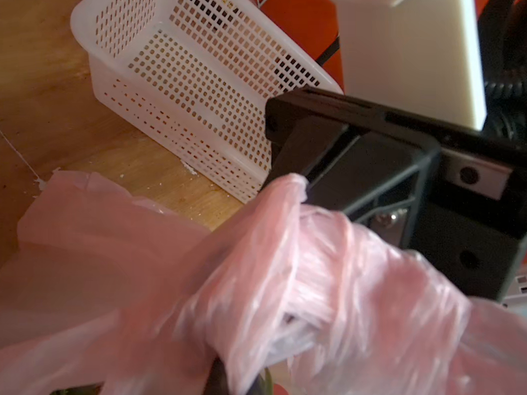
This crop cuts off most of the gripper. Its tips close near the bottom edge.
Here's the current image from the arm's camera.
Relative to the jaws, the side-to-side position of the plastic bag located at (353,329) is 0.03 m to the right.
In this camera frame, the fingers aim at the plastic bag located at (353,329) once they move up.
